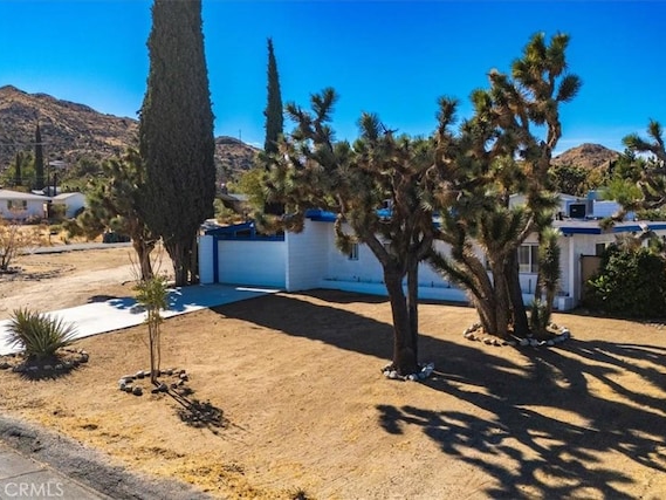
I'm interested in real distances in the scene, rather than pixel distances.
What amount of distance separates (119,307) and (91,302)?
1.48 m

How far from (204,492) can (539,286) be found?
8822 mm

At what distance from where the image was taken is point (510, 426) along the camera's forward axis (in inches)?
285

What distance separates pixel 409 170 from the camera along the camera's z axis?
9.10 m

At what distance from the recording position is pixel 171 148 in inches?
762

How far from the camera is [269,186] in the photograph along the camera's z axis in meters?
10.2

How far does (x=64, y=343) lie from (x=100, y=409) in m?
3.21

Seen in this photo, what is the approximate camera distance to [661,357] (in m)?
10.2

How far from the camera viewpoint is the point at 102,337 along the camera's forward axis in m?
12.7

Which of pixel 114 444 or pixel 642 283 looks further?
pixel 642 283

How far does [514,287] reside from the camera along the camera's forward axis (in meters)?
12.0

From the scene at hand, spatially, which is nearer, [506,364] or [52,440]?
[52,440]

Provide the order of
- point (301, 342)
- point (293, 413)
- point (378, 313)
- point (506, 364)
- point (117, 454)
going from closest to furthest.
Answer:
point (117, 454) → point (293, 413) → point (506, 364) → point (301, 342) → point (378, 313)

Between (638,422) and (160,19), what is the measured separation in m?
18.0

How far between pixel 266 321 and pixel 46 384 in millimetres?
6153

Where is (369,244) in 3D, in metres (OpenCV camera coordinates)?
(0.60, -0.10, 9.57)

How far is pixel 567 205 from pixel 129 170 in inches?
662

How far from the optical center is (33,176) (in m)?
74.7

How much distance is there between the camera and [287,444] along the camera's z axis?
7.02m

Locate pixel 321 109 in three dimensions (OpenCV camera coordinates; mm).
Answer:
(-195, -2342, 9656)

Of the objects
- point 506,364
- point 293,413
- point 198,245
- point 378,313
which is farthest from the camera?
point 198,245

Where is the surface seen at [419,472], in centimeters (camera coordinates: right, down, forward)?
(91, 233, 608)

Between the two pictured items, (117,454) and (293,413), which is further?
(293,413)
